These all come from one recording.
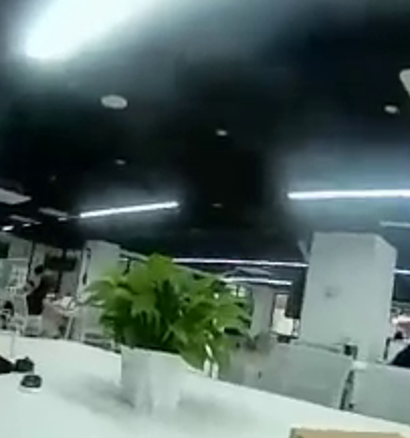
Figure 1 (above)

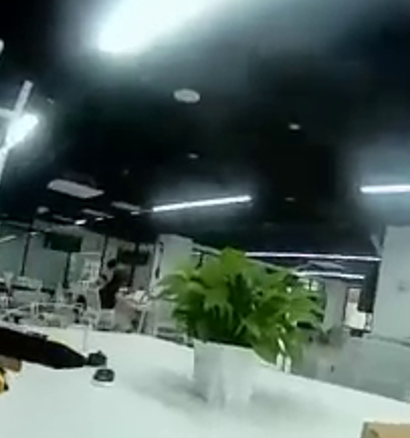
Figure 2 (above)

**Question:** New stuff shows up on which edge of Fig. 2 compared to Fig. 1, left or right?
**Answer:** left

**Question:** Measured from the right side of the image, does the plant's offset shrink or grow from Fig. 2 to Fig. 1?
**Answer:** grow

